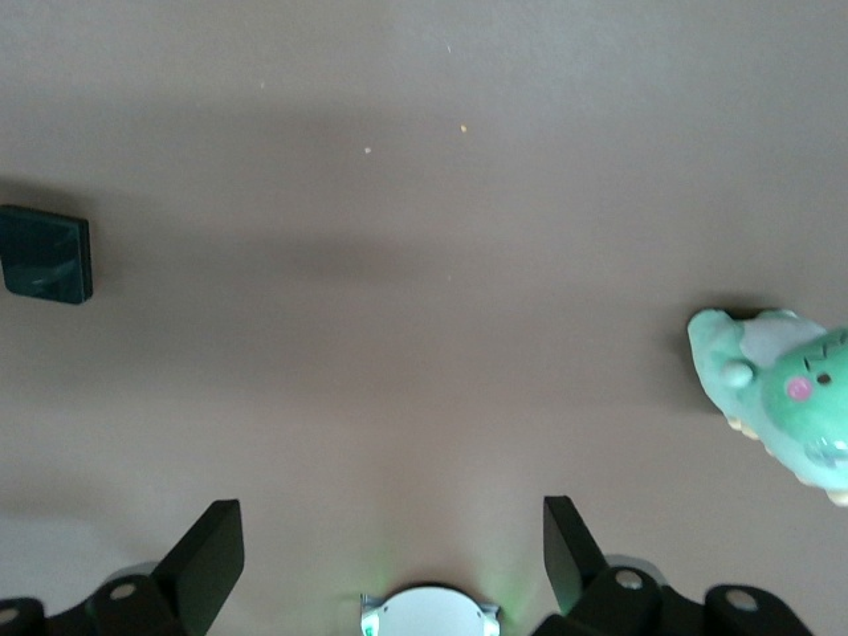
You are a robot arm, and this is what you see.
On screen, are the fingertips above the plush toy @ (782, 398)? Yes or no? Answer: No.
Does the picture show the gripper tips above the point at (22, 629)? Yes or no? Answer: Yes.
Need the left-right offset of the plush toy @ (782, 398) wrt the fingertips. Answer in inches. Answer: Close to 11 inches to the right.
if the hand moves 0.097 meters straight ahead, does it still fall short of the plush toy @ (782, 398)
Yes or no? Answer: yes
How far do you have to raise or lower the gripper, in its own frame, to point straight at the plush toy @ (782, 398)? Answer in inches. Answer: It's 1 inch down.
